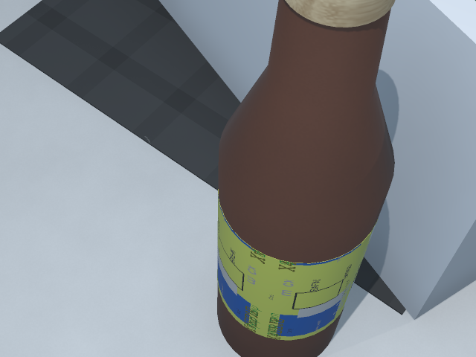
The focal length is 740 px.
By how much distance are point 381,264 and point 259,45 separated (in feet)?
0.42

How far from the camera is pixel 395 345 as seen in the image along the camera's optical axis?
0.36 m

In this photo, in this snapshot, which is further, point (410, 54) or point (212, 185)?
point (212, 185)

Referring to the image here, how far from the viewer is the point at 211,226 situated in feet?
1.28

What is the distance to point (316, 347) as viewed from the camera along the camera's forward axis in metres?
0.34

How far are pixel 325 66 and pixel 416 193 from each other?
0.438 feet

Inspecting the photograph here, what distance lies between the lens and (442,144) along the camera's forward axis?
0.28m

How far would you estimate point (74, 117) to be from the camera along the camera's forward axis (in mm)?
428

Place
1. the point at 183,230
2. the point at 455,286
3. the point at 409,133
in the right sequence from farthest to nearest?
the point at 183,230
the point at 455,286
the point at 409,133

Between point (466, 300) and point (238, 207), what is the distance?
7.13 inches

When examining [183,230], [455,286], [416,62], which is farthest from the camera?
[183,230]

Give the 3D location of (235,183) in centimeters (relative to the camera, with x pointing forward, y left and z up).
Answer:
(23.9, 0.1, -0.2)

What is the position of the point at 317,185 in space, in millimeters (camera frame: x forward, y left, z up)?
(223, -24, -2)

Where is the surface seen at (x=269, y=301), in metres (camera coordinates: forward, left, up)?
(0.286, -0.012, -0.048)

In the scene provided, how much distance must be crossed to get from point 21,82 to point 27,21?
48 mm

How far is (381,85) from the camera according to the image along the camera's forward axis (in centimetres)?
29.4

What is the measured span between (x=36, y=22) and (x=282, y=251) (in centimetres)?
28.8

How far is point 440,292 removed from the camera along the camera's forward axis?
0.35 metres

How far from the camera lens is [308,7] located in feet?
0.58

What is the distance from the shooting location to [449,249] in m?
0.31

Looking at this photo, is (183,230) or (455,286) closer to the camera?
(455,286)

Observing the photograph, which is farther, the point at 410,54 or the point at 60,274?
the point at 60,274

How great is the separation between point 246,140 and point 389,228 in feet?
0.45
